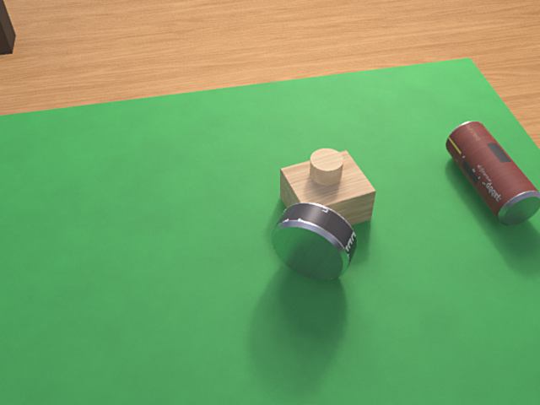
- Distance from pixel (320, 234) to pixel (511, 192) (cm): 23.3 centimeters
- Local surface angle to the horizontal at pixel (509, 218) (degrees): 89 deg
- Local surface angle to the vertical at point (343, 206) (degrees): 0 deg
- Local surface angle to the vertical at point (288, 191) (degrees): 1 deg
